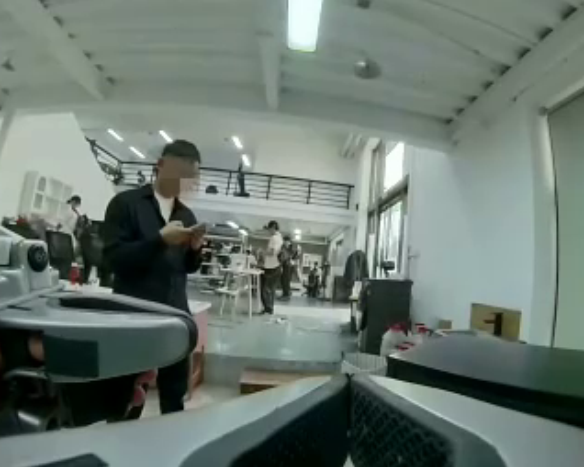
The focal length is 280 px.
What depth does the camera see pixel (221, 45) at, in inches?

82.0 inches, roughly.

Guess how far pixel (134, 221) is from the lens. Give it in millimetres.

It's about 1112 millimetres away.

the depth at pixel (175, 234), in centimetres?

Pixel (175, 234) sits about 111.5 centimetres away.

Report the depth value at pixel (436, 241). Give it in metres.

It's 2.744 metres away.

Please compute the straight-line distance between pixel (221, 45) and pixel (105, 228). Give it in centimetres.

The distance is about 180.9 centimetres.

